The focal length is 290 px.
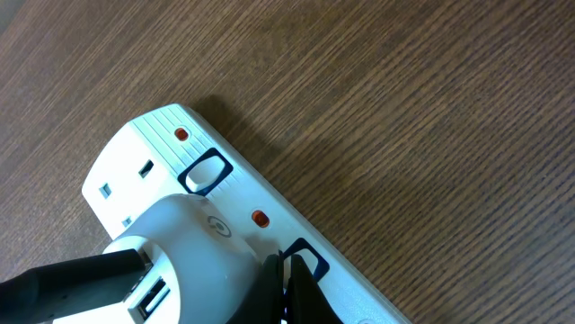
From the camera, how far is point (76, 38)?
0.200 m

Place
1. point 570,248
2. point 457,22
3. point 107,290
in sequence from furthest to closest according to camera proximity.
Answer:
1. point 457,22
2. point 570,248
3. point 107,290

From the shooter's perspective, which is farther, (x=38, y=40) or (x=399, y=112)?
(x=38, y=40)

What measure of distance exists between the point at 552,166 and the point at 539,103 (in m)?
0.023

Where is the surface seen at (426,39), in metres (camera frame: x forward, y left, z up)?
(0.122, -0.060, 0.052)

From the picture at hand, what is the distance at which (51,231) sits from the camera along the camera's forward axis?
18.0cm

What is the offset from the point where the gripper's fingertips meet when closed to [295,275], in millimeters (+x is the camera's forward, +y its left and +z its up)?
(-20, -3, 5)

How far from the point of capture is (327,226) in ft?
0.408

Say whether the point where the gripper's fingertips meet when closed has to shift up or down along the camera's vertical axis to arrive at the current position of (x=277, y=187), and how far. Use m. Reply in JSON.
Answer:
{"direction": "up", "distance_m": 0.023}

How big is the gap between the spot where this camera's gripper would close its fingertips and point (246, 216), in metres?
0.027

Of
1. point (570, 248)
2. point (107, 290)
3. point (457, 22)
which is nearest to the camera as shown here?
point (107, 290)

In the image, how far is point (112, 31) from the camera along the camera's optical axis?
189 millimetres

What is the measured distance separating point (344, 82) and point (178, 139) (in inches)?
3.12

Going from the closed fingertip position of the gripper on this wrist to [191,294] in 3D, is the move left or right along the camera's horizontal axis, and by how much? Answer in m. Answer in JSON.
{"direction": "left", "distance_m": 0.024}

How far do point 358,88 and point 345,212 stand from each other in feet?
0.179

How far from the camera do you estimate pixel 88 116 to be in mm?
184

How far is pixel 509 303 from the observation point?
0.326ft

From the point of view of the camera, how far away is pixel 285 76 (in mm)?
142

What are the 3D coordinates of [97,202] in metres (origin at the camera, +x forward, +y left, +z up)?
(0.137, 0.089, -0.020)

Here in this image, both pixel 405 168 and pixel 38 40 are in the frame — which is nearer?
pixel 405 168

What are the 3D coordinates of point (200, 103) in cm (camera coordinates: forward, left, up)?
(15.6, 4.5, 3.1)

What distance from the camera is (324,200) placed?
0.415 feet

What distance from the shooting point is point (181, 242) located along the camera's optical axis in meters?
0.081

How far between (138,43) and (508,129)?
0.198 meters

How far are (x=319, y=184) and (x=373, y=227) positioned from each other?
0.029 metres

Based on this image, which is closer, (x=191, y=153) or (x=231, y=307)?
(x=231, y=307)

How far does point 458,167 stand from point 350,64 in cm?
6.3
